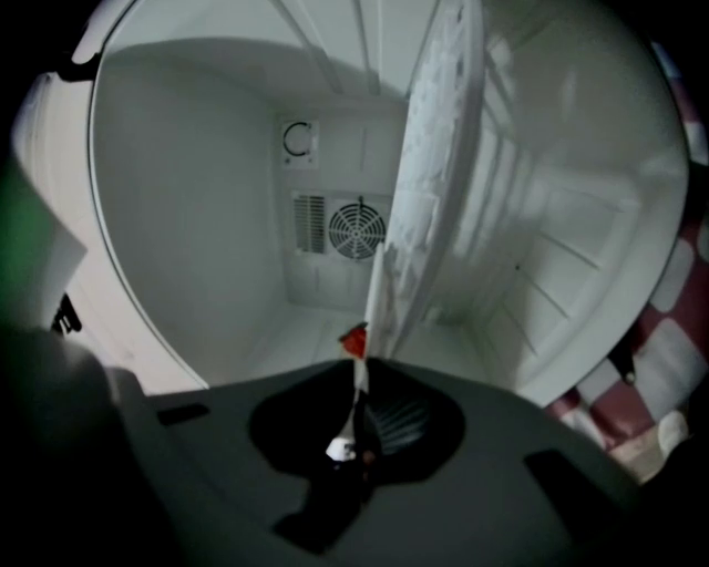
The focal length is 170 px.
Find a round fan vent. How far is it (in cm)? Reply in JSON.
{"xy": [358, 227], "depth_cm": 21.8}
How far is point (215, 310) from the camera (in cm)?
14.8
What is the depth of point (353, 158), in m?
0.179
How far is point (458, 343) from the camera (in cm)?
28.0
